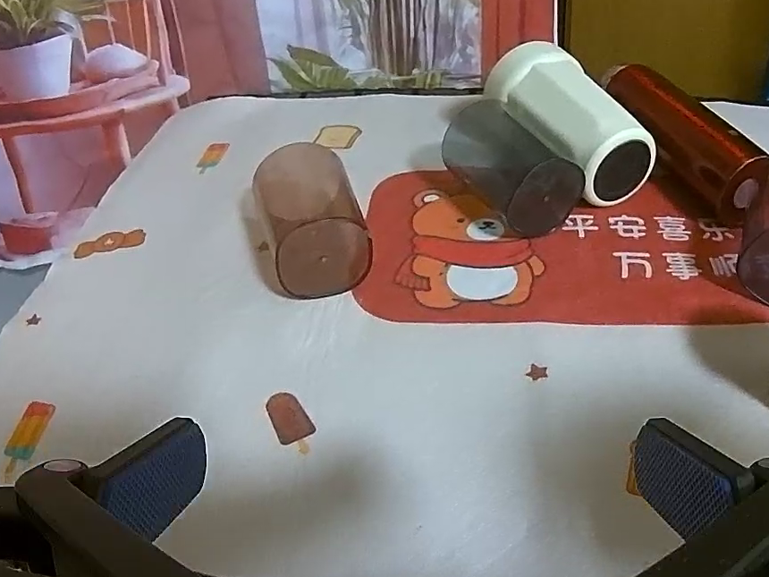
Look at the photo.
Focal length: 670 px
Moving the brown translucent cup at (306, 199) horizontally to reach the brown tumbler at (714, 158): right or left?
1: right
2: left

1

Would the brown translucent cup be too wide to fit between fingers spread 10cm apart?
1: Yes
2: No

2

